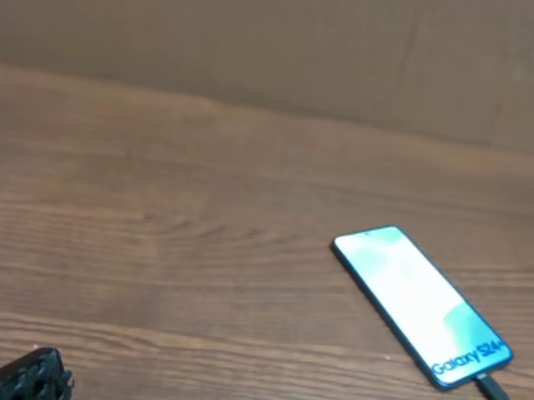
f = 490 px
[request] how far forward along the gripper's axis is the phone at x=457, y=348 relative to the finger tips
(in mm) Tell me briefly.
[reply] Approx. 201 mm.
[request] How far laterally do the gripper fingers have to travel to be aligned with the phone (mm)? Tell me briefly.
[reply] I'd say 115 mm right.
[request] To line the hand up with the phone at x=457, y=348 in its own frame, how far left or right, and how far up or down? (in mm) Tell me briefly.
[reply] The gripper should go 115 mm right and 178 mm down.
